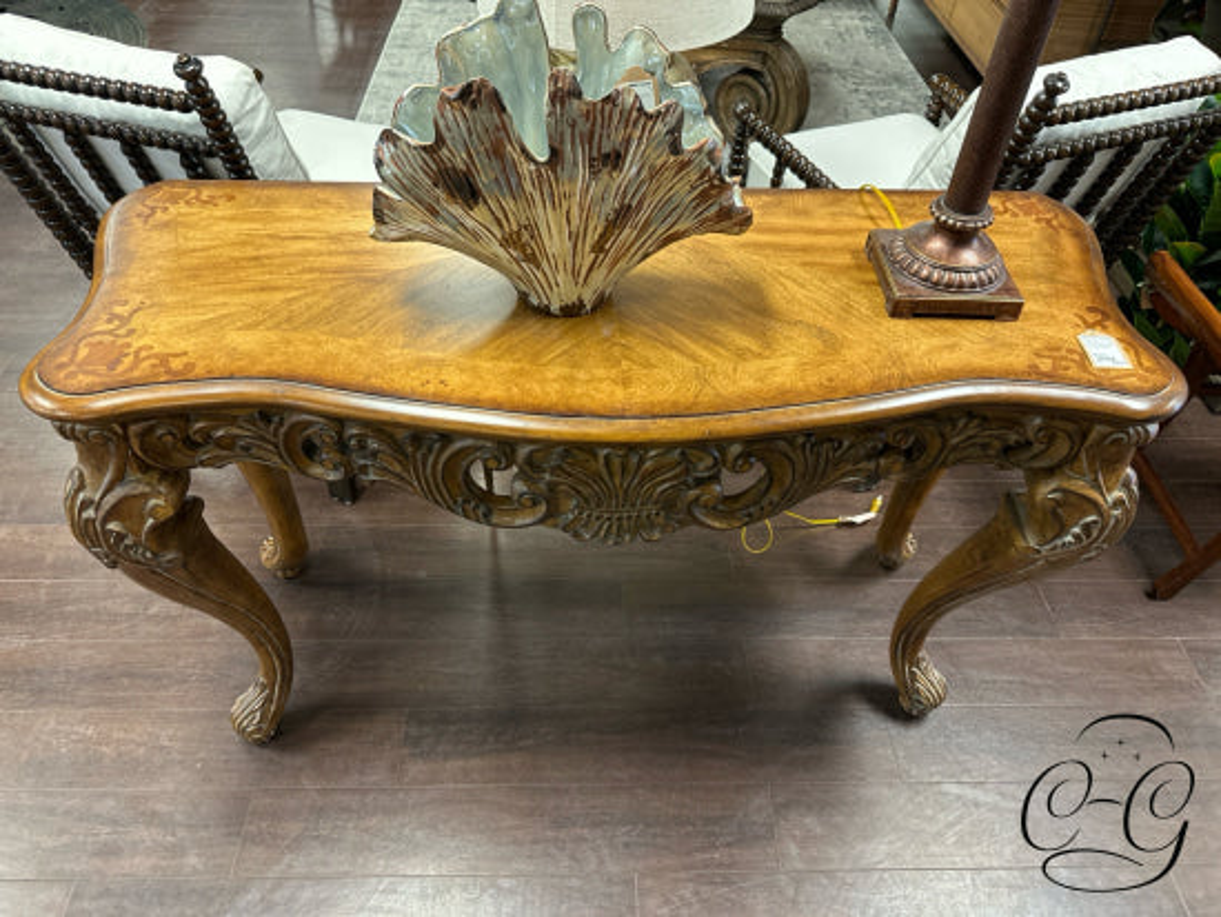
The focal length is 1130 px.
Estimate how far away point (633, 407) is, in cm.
120.1
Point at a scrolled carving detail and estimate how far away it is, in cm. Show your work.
Pixel: (616, 474)
Edge pixels: (136, 447), (1122, 447)
Span in pixels = 1122 - 136 = 986 px
Real span: about 112.6 cm
Depth = focal length * real span / span in pixels = 1130 * 112.6 / 986 = 129.0 cm
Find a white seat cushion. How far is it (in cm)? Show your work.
Pixel: (853, 152)
Edge pixels: (751, 167), (935, 138)
Span in pixels = sqrt((935 - 751)^2 + (167 - 138)^2) = 186 px
Real span: about 37.7 cm
Depth = focal length * real span / span in pixels = 1130 * 37.7 / 186 = 229.0 cm
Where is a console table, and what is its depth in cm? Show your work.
Pixel: (582, 396)
Edge pixels: (23, 378), (1177, 405)
Span in pixels = sqrt((1177 - 23)^2 + (405 - 378)^2) = 1154 px
Real span: about 131.2 cm
Depth = focal length * real span / span in pixels = 1130 * 131.2 / 1154 = 128.5 cm
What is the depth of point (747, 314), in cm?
131.9
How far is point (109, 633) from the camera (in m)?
1.826
